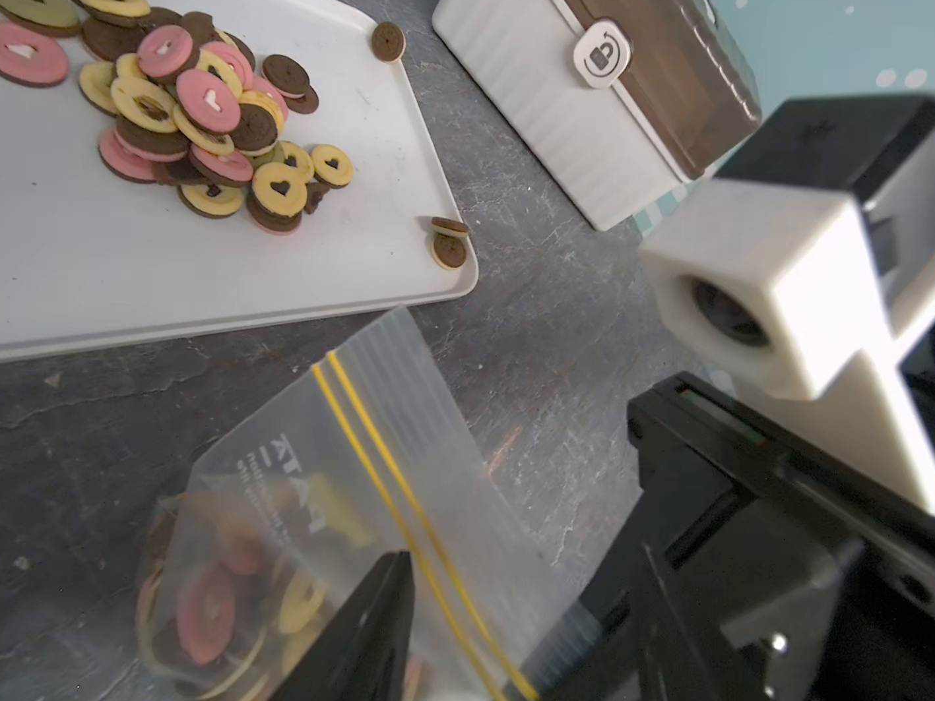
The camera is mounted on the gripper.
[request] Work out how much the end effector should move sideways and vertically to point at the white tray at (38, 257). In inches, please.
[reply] left: 8.5 inches; up: 0.9 inches
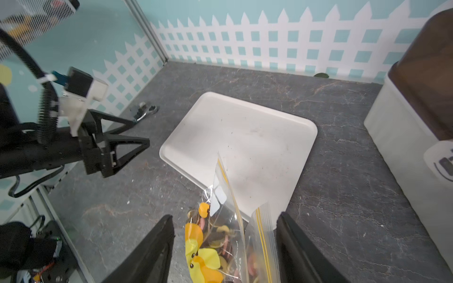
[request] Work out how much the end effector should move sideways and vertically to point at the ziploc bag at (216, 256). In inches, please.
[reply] left: 0.5 inches; down: 8.0 inches
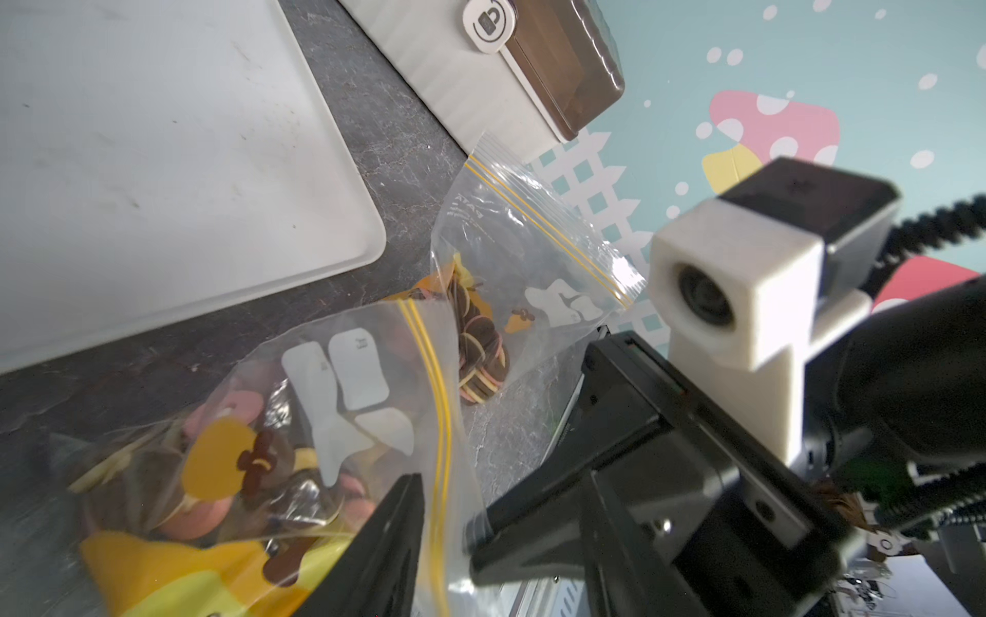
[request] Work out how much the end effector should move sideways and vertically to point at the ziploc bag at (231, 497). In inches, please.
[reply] left: 3.8 inches; down: 1.1 inches
